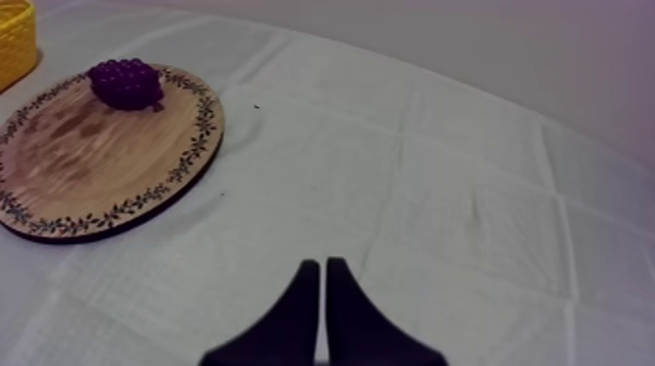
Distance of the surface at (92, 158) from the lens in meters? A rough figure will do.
~0.31 m.
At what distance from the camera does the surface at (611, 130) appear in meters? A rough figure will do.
~0.57 m.
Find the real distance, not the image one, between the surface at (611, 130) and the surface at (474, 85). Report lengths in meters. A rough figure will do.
~0.29 m.
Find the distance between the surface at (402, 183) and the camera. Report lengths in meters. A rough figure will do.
~0.39 m.
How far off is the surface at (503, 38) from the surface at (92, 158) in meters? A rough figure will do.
~0.59 m.
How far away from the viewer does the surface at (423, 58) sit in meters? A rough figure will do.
~0.58 m.
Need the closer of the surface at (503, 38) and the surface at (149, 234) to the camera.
The surface at (149, 234).
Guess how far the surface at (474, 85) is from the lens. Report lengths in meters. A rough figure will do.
~0.59 m.
